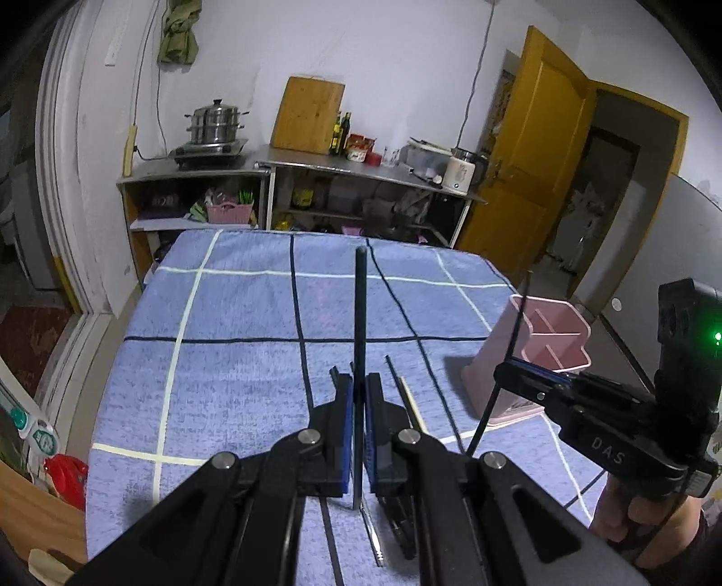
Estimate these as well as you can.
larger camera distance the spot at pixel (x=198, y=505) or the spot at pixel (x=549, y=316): The spot at pixel (x=549, y=316).
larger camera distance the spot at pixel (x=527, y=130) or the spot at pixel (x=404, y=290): The spot at pixel (x=527, y=130).
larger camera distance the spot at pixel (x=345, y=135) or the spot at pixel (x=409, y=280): The spot at pixel (x=345, y=135).
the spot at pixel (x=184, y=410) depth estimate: 23.8 centimeters.
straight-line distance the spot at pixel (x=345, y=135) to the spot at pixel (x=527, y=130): 107.1 centimeters.
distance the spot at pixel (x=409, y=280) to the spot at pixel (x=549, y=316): 27.3 centimeters.
